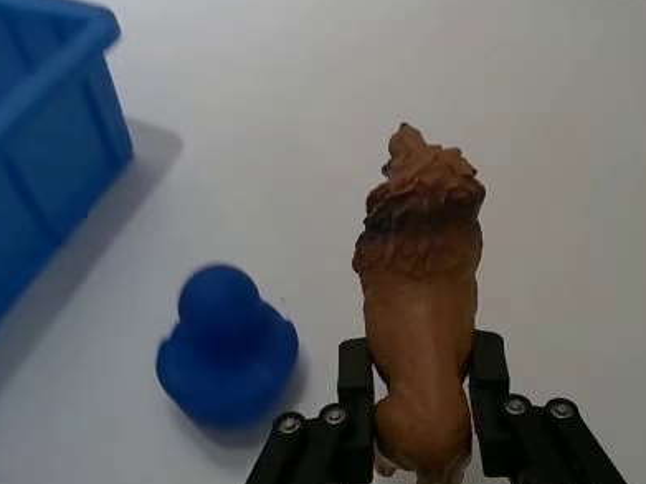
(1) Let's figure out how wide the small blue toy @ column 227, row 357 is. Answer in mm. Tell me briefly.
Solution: The small blue toy @ column 227, row 357 is approximately 41mm in width.
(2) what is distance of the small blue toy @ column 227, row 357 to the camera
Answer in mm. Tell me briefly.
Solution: The range from the camera to the small blue toy @ column 227, row 357 is 208mm.
